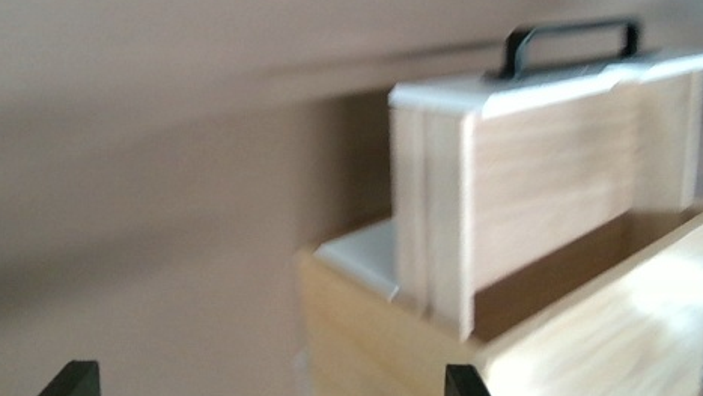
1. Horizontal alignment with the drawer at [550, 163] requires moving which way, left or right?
Right
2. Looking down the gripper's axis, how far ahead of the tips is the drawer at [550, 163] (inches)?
14.6 in
